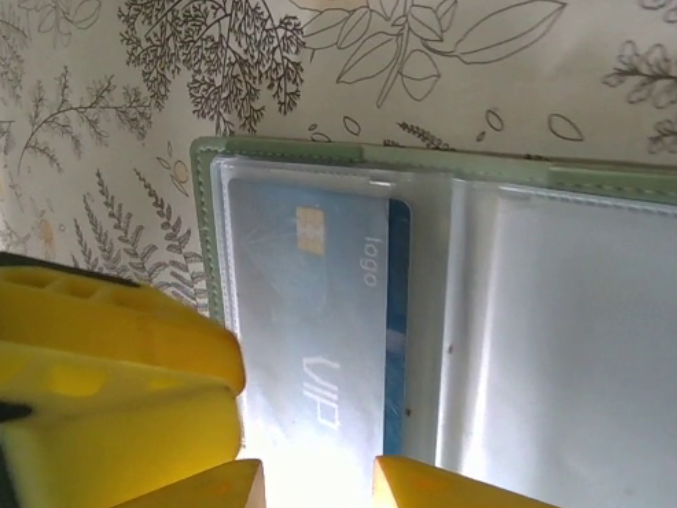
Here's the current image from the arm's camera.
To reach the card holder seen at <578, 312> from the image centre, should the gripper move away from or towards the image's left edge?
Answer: Away from.
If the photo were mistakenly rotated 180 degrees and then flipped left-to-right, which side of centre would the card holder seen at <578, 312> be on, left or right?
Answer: Right.
